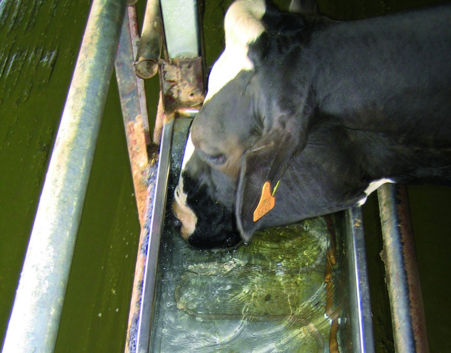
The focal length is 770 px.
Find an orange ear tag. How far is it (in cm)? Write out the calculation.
Position in the image: (265, 202)
Edge pixels: (256, 221), (270, 183)
Size in pixels = sqrt((270 - 256)**2 + (221 - 183)**2) = 40 px
Actual size ~ 7.0 cm
Depth = focal length * actual size / size in pixels = 770 * 7.0 / 40 = 134.8 cm
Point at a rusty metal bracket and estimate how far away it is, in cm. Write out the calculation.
Position in the image: (181, 83)
Edge pixels: (178, 109), (184, 58)
Size in pixels = sqrt((184 - 178)**2 + (109 - 58)**2) = 51 px
Actual size ~ 12.0 cm
Depth = focal length * actual size / size in pixels = 770 * 12.0 / 51 = 181.2 cm
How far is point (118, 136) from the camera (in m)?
2.433
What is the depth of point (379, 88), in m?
1.345
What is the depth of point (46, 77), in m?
2.483
